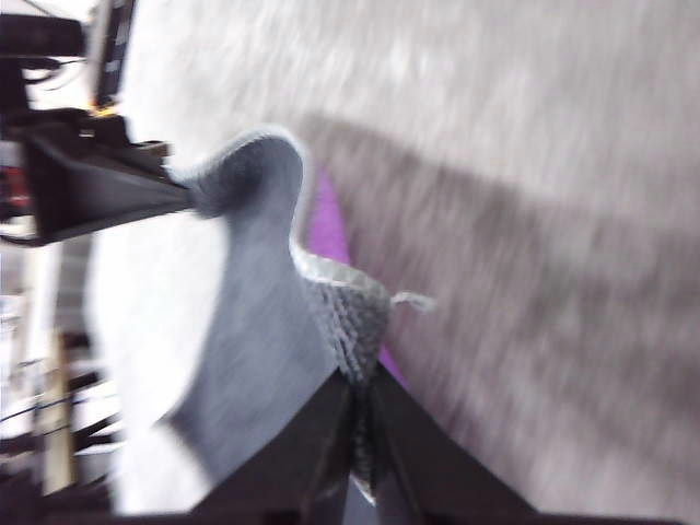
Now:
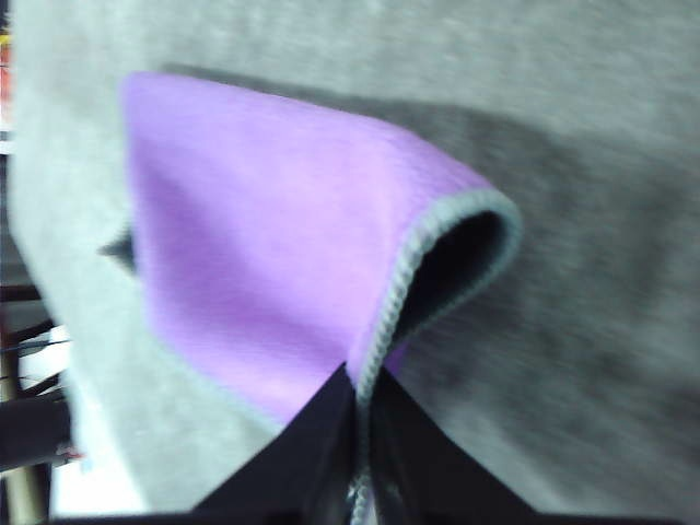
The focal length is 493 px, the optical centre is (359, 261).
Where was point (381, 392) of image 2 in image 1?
on the gripper
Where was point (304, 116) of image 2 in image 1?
hidden
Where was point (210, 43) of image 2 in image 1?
[259, 290]
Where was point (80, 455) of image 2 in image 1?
out of view
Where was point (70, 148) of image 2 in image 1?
[146, 281]
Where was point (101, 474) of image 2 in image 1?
out of view
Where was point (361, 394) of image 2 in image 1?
on the gripper
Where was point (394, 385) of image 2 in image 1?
on the gripper
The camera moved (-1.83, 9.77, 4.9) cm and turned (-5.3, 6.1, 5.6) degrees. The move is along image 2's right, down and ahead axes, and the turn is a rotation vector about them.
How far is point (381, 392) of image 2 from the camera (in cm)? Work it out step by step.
Same point in image 1: it moves with the camera, so can't triangulate
Depth by eye ≈ 10.6 cm
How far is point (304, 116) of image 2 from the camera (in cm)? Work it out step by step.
Same point in image 1: hidden, so can't triangulate
Depth by eye ≈ 15.8 cm
